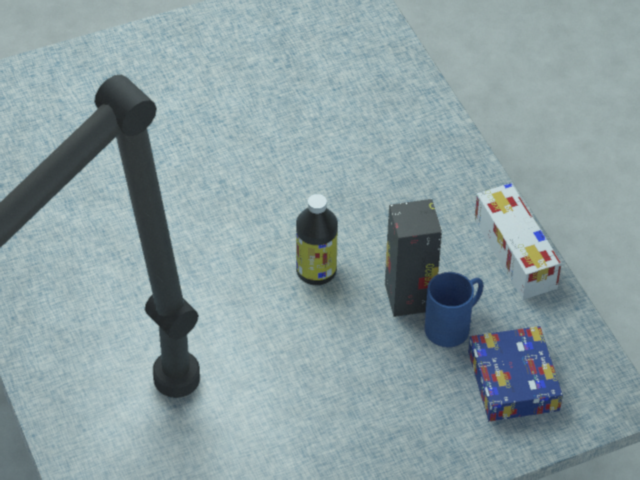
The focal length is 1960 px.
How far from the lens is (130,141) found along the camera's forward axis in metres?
2.669

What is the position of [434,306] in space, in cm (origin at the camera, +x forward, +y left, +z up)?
(316.2, -18.5, -10.7)

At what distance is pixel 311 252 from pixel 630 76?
162.4cm

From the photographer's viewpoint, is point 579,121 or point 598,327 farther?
point 579,121

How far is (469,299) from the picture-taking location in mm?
3157

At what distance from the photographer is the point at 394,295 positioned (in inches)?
126.93

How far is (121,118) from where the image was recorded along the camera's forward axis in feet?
8.557

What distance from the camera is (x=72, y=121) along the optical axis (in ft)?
11.634

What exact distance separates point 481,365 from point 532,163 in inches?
53.92

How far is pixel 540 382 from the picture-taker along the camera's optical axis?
3.128 metres

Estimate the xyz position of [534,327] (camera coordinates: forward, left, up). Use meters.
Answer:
(3.199, -0.350, -0.143)

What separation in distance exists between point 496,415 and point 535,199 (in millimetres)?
1323

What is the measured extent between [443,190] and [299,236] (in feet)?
1.116

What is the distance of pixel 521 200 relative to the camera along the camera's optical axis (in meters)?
3.343

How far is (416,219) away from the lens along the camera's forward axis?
10.280 feet

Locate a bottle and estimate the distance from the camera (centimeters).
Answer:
(316, 242), 322.1 centimeters

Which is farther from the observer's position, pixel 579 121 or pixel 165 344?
pixel 579 121

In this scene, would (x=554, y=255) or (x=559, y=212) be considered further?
(x=559, y=212)

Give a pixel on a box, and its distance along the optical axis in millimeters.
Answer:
[411, 255], 3149 millimeters
